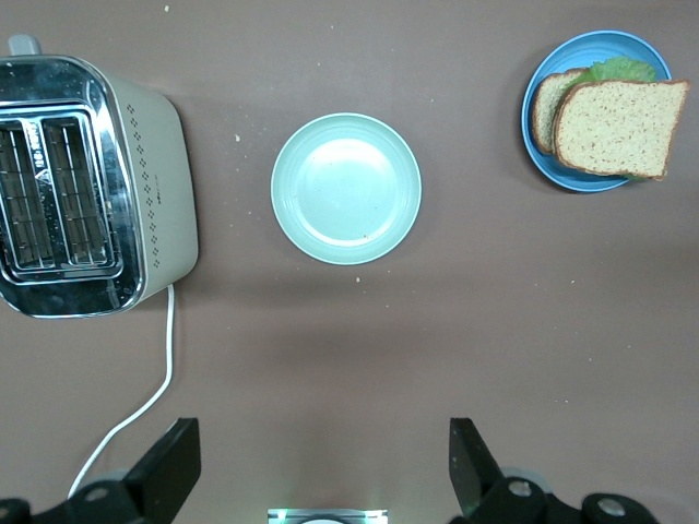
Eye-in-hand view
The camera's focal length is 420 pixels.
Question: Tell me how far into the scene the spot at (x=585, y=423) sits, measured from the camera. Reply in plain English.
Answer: I'd say 0.665 meters.

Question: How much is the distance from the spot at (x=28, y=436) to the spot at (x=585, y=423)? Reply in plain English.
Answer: Roughly 0.874 meters.

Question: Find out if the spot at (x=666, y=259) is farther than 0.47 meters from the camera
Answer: Yes.

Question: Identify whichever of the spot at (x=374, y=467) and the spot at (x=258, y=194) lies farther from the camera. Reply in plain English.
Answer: The spot at (x=374, y=467).

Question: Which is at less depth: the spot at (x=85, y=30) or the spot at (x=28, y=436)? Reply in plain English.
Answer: The spot at (x=85, y=30) is closest.

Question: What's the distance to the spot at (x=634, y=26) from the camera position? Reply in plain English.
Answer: Depth: 0.550 meters.

